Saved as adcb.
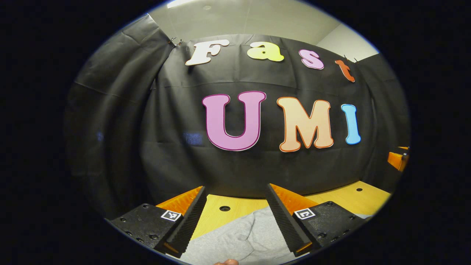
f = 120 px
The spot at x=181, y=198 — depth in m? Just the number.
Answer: 0.099
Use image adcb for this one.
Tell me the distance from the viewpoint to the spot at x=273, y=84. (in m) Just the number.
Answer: 0.575
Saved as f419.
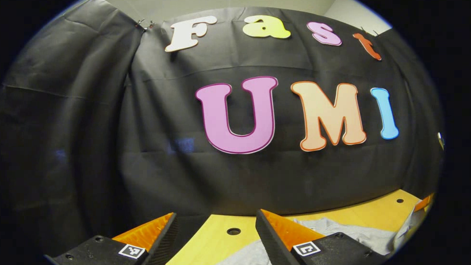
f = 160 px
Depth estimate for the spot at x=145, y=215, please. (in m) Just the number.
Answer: 0.570
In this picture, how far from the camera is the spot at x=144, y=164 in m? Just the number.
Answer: 0.604
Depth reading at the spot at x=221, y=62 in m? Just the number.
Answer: 0.632
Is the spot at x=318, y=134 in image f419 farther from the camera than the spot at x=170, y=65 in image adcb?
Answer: no
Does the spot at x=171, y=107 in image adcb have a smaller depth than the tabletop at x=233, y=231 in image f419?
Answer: no
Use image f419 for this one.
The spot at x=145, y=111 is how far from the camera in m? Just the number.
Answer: 0.629
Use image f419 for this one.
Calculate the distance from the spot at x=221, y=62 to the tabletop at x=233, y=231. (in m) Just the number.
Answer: 0.797
